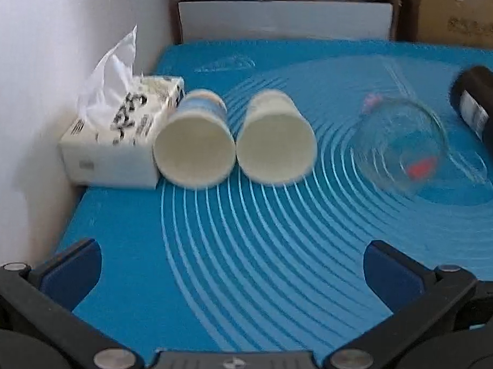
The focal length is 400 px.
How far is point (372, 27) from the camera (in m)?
0.628
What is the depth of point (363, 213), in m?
0.319
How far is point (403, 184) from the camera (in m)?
0.336
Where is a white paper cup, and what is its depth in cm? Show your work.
Pixel: (194, 148)
Opposite edges: (168, 120), (233, 165)
Size in pixels = √((233 - 168)² + (165 - 120)²) = 79 px
Physical size ≈ 6.8 cm
Depth = focal length · physical size / size in pixels = 400 · 6.8 / 79 = 34.4 cm
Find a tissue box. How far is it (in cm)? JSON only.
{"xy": [116, 156], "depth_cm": 33.8}
